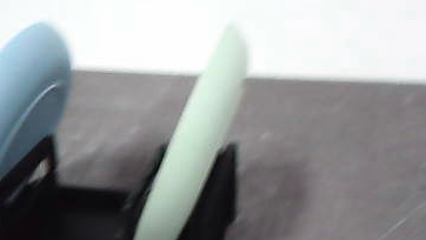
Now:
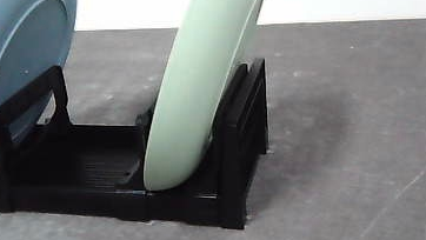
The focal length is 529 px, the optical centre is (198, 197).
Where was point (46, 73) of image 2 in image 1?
[39, 144]
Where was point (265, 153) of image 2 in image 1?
[233, 221]
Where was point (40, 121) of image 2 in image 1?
[30, 182]
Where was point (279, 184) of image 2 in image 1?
out of view
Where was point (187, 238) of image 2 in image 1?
out of view
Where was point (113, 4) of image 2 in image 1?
[96, 47]
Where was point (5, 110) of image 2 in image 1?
[3, 185]
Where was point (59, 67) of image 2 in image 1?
[50, 137]
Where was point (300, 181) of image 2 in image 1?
out of view
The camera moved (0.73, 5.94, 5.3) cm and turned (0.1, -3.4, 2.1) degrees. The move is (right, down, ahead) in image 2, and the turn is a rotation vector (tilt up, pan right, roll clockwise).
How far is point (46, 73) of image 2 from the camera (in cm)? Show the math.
Same point in image 1: (39, 144)
Lens distortion: small
Corrected for the turn = (39, 144) rotated by (-0.1, 3.4, -2.1) degrees = (71, 151)
Parallax in y = 151 − 73 = 78 px
Pixels from centre = 151 − 197 = -46 px
Depth = (focal length × move down − pixels from centre × move ahead) / parallax = (529 × 5.94 − (-46) × 5.3) / 78 = (3142.26 − (-243.8)) / 78 = 3386.06 / 78 = 43.4 cm
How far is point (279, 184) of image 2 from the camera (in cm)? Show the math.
Same point in image 1: out of view, so can't triangulate
Depth by eye ≈ 40.0 cm
